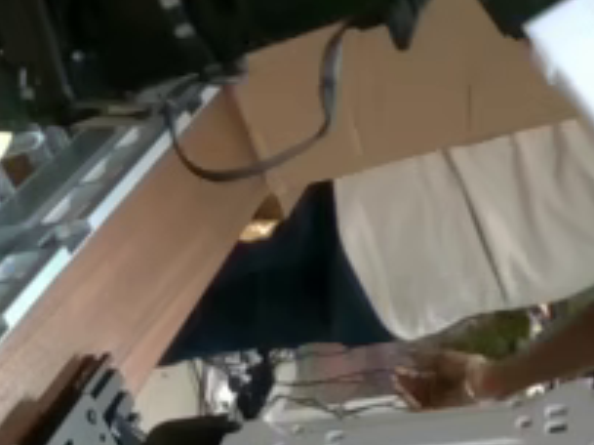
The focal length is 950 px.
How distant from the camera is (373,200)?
4.201ft

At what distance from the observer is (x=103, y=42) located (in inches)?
12.94

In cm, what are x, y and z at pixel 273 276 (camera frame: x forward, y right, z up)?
(137.0, -3.5, -7.8)

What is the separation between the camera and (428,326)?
132.9 centimetres

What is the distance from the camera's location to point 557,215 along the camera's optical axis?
122.1cm

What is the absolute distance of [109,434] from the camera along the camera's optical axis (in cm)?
62.5

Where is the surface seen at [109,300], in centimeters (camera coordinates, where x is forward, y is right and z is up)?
(69.2, -13.8, -5.7)

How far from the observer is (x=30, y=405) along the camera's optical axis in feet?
1.935

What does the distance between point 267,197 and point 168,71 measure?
0.661m

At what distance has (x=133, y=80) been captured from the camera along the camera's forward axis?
13.35 inches

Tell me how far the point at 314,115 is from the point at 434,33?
0.149 metres

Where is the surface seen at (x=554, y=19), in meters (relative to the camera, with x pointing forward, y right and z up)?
(0.293, 0.078, 0.062)

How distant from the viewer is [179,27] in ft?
1.053

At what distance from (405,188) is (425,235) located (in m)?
0.069

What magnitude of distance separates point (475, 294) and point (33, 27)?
104.5 cm

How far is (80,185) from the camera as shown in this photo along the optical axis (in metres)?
0.569

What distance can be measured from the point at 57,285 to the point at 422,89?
450 mm
